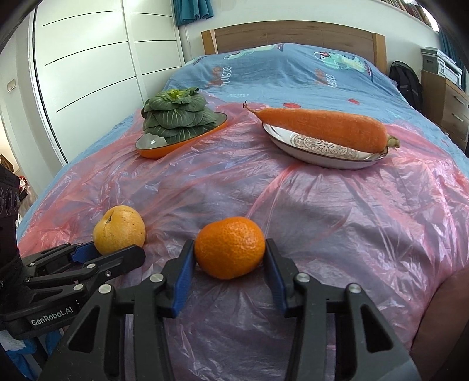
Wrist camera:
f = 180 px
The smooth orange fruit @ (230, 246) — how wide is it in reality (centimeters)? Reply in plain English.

The span of the smooth orange fruit @ (230, 246) from edge to edge is 4.3 cm.

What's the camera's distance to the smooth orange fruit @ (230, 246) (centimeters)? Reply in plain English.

The camera is separated from the smooth orange fruit @ (230, 246) by 9.6 cm.

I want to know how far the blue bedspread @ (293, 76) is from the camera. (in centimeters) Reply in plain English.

The blue bedspread @ (293, 76) lies at roughly 64.7 cm from the camera.

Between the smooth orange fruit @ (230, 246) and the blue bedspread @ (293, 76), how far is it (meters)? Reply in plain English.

The distance from the blue bedspread @ (293, 76) to the smooth orange fruit @ (230, 246) is 0.849 m.

